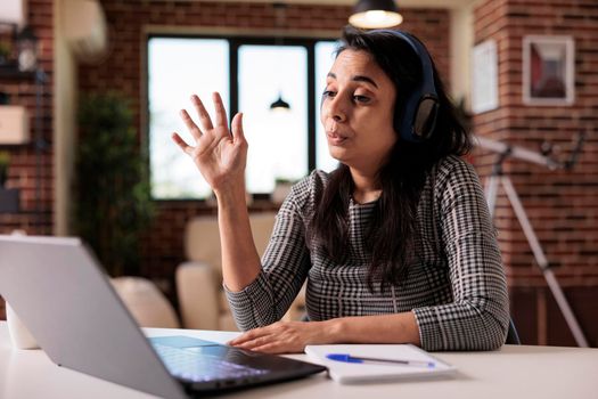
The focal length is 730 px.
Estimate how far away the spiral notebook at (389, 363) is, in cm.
98.6
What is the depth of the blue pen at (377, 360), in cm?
99.4
